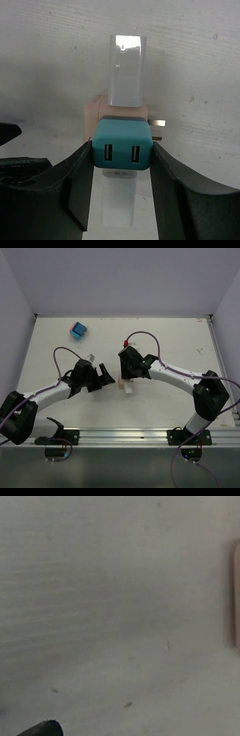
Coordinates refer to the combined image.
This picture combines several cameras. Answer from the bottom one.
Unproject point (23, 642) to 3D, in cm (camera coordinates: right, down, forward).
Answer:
(-3.1, 0.9, 16.7)

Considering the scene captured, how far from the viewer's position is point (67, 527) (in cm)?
16.6

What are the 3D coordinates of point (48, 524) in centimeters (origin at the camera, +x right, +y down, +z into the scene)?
(-2.2, -3.0, 16.3)

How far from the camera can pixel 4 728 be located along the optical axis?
0.558 ft

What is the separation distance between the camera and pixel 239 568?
192 mm

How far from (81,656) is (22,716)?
0.029m

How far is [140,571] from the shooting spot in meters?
0.183

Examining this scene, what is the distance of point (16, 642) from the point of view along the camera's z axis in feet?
0.544

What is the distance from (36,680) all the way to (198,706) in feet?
0.258

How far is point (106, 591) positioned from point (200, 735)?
8.8cm

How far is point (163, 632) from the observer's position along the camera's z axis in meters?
0.194

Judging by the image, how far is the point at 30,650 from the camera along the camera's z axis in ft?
0.553

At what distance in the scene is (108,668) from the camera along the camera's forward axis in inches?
7.29

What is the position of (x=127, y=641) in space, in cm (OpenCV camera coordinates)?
(0.3, 1.0, 18.7)

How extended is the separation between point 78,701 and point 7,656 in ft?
0.107

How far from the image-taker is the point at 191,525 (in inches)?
7.46

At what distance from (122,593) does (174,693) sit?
0.053 meters

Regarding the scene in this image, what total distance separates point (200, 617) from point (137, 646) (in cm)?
3.3
